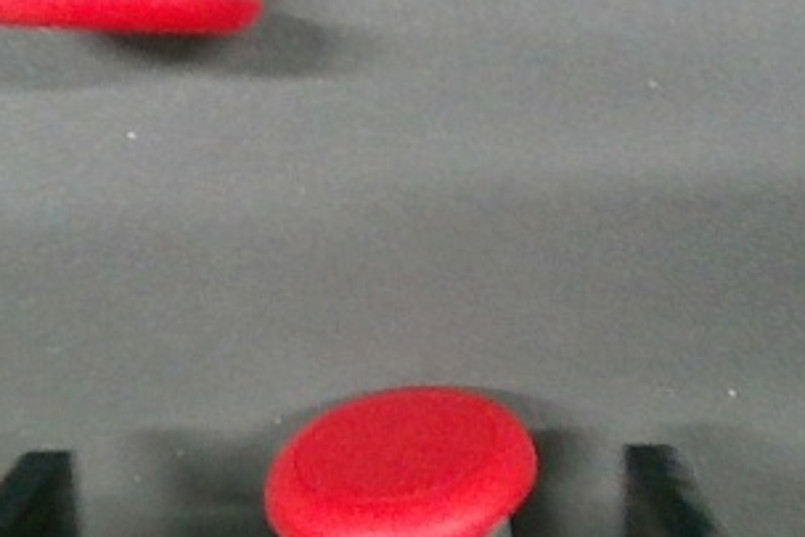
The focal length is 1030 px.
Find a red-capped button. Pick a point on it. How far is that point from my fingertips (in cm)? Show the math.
Where the fingertips would meet: at (354, 523), depth ≈ 16.4 cm
Red-capped button: at (401, 480), depth ≈ 14.3 cm
Ahead = object depth − fingertip depth = 14.3 − 16.4 = -2.1 cm
Right of the fingertips ≈ 0.8 cm
Down from the fingertips ≈ -1.4 cm
Total distance = √(ahead² + right² + down²) = √((-2.1)² + 0.8² + (-1.4)²) = 2.6 cm
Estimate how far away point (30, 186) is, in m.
0.16
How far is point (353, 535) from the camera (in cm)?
13.5
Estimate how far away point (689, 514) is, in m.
0.13
